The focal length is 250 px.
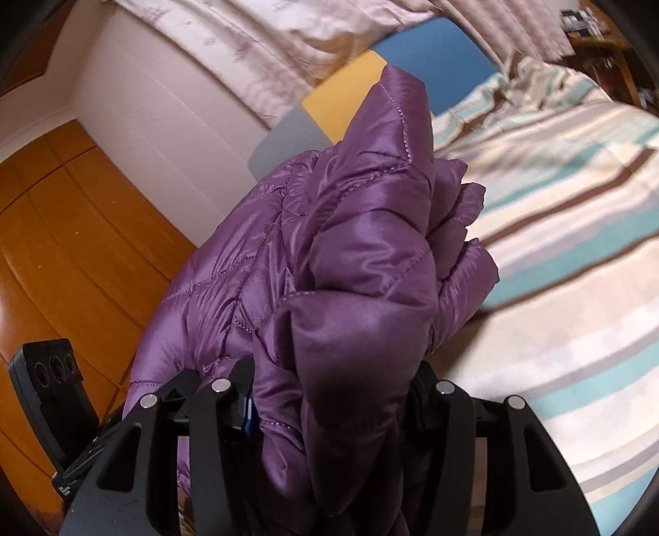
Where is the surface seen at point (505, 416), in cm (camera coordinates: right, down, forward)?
(6.2, 4.9, 6.3)

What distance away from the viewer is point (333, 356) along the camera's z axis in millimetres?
73

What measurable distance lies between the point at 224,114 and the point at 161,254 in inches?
39.27

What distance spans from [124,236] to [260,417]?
5.843 ft

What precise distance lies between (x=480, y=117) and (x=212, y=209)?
159.5 centimetres

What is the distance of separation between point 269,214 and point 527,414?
19.6 centimetres

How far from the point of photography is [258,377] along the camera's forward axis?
0.091 metres

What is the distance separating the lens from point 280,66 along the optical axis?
0.863m

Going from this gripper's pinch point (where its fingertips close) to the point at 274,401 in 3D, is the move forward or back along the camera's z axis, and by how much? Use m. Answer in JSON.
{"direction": "back", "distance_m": 0.044}

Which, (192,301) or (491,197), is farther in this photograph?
(491,197)

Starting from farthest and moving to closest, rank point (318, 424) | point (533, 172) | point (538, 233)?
point (533, 172)
point (538, 233)
point (318, 424)

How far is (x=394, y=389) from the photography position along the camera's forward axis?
7.3 centimetres

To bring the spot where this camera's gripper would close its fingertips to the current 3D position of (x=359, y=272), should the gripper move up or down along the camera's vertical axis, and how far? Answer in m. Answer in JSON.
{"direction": "up", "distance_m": 0.038}

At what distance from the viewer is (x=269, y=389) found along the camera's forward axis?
3.45 inches

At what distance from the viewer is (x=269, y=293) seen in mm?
137

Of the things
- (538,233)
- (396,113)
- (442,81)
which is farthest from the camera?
(442,81)

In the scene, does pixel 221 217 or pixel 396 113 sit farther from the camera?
pixel 221 217

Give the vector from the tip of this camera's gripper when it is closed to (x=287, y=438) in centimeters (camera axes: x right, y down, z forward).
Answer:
(-1.6, 2.2, -5.1)

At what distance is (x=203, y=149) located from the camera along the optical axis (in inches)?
49.60

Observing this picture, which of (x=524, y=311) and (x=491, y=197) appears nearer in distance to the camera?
(x=524, y=311)

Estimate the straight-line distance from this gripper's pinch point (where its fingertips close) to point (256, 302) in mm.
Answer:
47

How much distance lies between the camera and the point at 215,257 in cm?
17.9

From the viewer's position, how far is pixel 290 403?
0.086 meters

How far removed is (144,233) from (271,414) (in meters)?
1.842

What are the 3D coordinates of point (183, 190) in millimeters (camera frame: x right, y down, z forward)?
(-999, -588, 1458)

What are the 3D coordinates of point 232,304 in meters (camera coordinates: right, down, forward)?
(-0.057, 0.017, 0.141)

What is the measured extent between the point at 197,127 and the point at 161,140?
1.069ft
